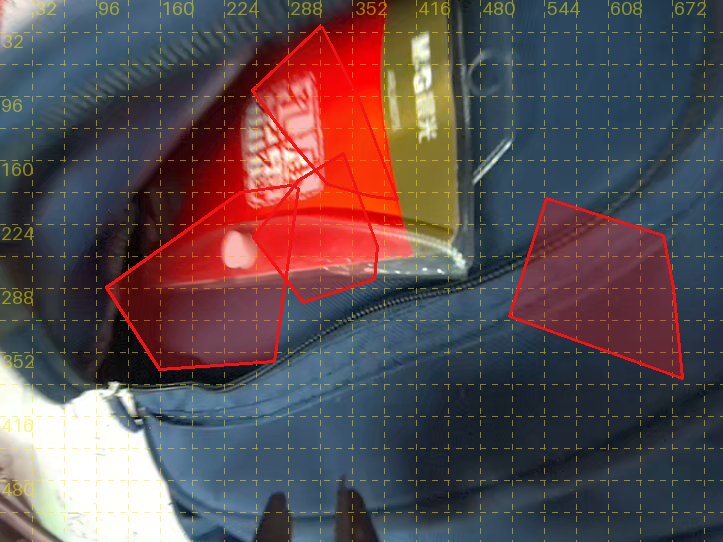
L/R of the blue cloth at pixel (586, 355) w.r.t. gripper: right
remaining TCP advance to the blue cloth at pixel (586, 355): 2.0 centimetres
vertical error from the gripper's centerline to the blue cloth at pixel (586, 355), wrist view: up 2.3 centimetres
